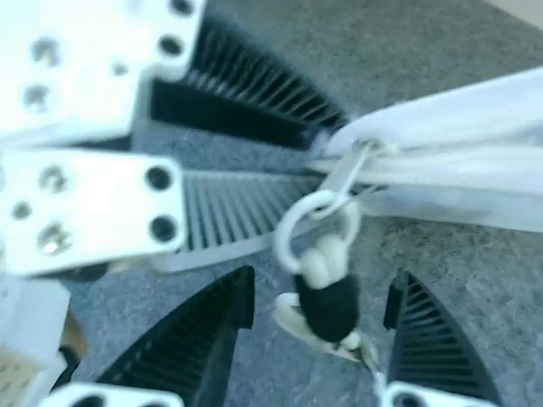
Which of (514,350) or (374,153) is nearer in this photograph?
(374,153)

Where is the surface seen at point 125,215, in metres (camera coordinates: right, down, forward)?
(-0.028, 0.002, 0.070)

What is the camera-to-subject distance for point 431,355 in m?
0.085

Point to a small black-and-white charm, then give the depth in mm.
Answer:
[327, 308], 96 mm

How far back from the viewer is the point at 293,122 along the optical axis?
3.93 inches

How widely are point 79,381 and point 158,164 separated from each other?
0.188m

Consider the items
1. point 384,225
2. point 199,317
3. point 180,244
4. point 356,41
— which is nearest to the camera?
point 180,244

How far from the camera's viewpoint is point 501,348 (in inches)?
8.81

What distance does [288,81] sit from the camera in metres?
0.098

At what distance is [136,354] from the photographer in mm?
86

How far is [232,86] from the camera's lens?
0.093 meters

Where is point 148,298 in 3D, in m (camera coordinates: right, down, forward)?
(-0.081, 0.058, 0.233)

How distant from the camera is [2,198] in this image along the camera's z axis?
0.061m

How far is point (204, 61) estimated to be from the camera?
0.089m

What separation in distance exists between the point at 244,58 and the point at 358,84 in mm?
280

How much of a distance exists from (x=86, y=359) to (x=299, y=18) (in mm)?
366

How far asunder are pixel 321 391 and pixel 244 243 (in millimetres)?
153
